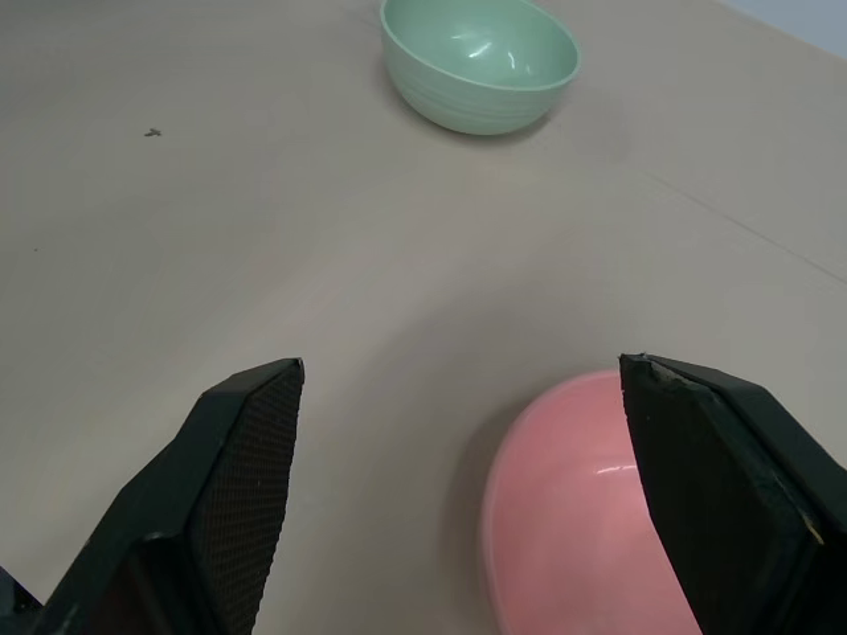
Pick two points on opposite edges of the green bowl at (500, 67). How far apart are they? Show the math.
True span ≈ 12.2 cm
Edge pixels: (387, 67), (577, 67)
Apparent span = 577 − 387 = 190 px
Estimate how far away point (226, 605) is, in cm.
6.5
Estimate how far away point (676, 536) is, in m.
0.078
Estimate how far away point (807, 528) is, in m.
0.057
